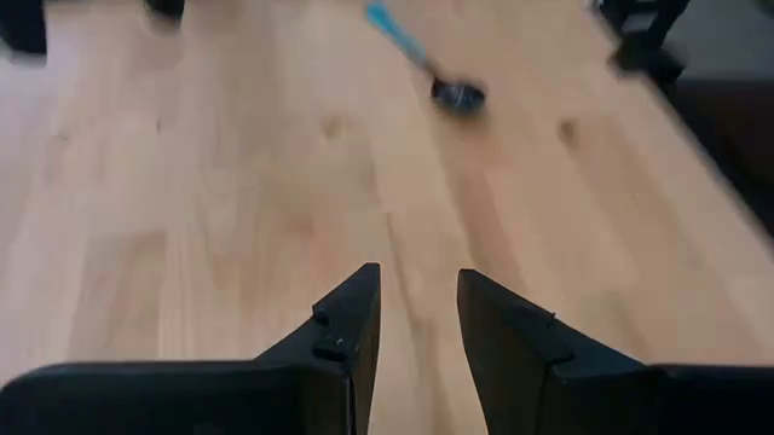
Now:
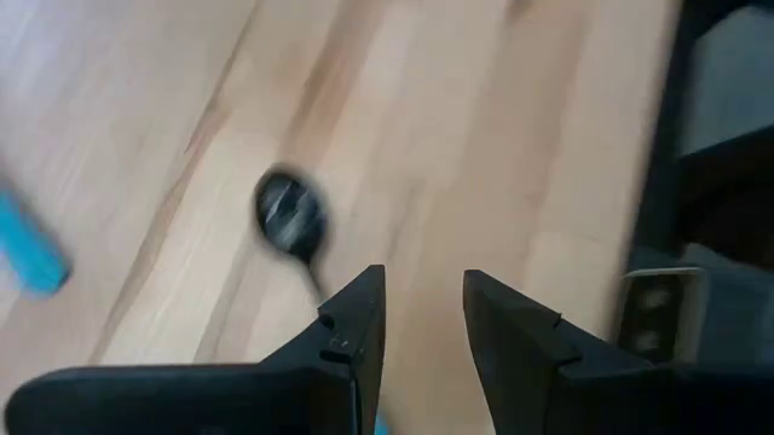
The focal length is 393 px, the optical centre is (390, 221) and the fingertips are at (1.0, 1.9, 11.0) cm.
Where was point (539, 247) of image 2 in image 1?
[735, 292]
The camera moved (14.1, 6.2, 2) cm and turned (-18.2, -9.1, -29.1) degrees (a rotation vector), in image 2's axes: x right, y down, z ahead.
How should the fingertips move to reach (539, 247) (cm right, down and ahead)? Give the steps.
Match in image 1: (735, 292)
Lens distortion: small
Corrected for the turn = (735, 292) rotated by (18.2, 9.1, 29.1) degrees = (768, 359)
Disparity in x = 768 - 539 = 229 px
Pixels from centre = 768 - 390 = 378 px
Depth = (focal length * move right - pixels from centre * move ahead) / disparity = (393 * 14.1 - 378 * 2) / 229 = (5541.3 - 756) / 229 = 4785.3 / 229 = 20.9 cm
Right of the camera = (x - centre x) * depth / focal length = (539 - 390) * 20.9 / 393 = 7.9 cm
Down from the camera = (y - centre y) * depth / focal length = (247 - 221) * 20.9 / 393 = 1.4 cm
From the fingertips = (right, down, depth) - fingertips = (7.9, 1.4, 20.9) - (1.0, 1.9, 11.0) = (6.9, -0.5, 9.9) cm
Between the fingers? no
